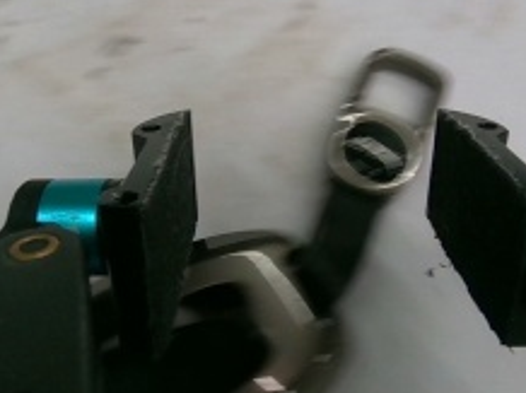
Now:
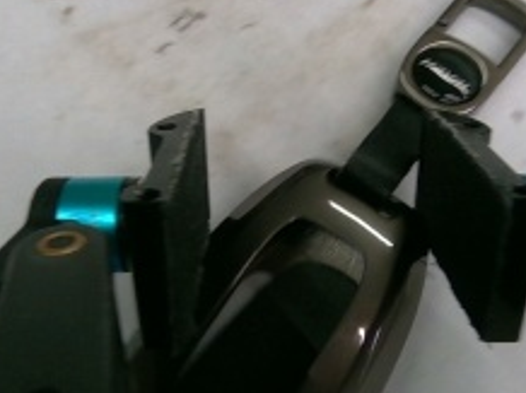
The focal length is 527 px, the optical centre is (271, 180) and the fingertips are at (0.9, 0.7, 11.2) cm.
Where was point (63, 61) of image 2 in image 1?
out of view
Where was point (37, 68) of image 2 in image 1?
out of view
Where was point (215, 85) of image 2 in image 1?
[152, 107]
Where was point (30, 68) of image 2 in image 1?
out of view
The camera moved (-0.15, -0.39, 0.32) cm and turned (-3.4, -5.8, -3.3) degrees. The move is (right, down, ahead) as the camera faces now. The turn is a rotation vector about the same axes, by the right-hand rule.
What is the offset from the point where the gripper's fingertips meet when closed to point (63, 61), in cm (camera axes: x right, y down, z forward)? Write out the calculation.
Match in image 1: out of view, so can't triangulate
Depth: about 13.0 cm
Right of the camera = (x - centre x) * depth / focal length = (63 - 271) * 13.0 / 527 = -5.1 cm
Down from the camera = (y - centre y) * depth / focal length = (61 - 180) * 13.0 / 527 = -2.9 cm
Offset = (right, down, depth) - fingertips = (-5.1, -2.9, 13.0) - (0.9, 0.7, 11.2) = (-6.0, -3.6, 1.8) cm
Would closing now pinch that exact spot? no
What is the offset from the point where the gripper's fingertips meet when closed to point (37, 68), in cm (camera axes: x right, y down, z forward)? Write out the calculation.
Match in image 1: out of view, so can't triangulate
Depth: about 12.9 cm
Right of the camera = (x - centre x) * depth / focal length = (37 - 271) * 12.9 / 527 = -5.7 cm
Down from the camera = (y - centre y) * depth / focal length = (68 - 180) * 12.9 / 527 = -2.7 cm
Offset = (right, down, depth) - fingertips = (-5.7, -2.7, 12.9) - (0.9, 0.7, 11.2) = (-6.6, -3.4, 1.7) cm
Would closing now pinch that exact spot? no
